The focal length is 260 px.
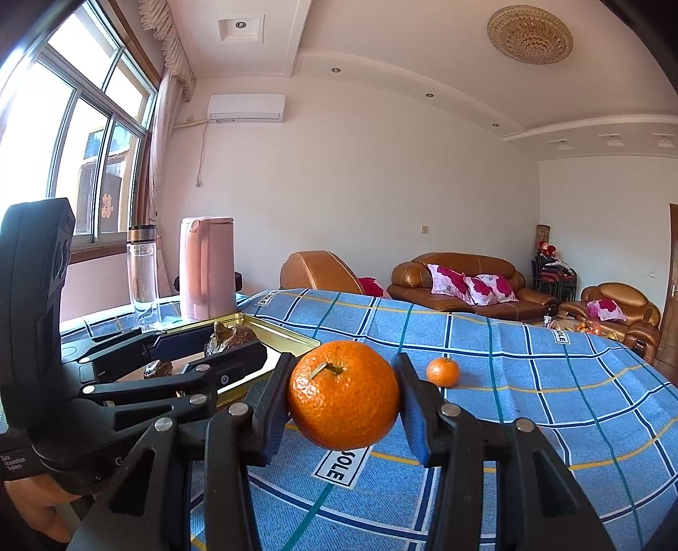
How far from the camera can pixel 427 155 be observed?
2755 millimetres

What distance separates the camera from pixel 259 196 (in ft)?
7.826

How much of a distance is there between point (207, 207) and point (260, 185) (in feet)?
1.922

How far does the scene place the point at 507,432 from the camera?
6.2 cm

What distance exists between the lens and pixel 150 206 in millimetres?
1787

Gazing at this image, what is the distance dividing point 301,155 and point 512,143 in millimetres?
3373

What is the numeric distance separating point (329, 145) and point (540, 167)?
385.3cm

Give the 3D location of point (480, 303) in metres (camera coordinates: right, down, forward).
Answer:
(1.374, 0.117, 2.330)

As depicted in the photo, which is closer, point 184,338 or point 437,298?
point 184,338

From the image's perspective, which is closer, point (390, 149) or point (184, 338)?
point (184, 338)

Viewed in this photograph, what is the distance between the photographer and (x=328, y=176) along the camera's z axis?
99.28 inches

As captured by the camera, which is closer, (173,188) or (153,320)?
(153,320)

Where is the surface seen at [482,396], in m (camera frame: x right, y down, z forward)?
(0.191, 0.141, 0.296)

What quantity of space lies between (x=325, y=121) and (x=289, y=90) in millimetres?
565

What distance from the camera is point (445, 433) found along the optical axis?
0.216ft

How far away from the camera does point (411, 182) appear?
2776 millimetres

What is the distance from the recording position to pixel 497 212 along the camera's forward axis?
3.181 m

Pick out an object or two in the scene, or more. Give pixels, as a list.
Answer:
- window (80, 140)
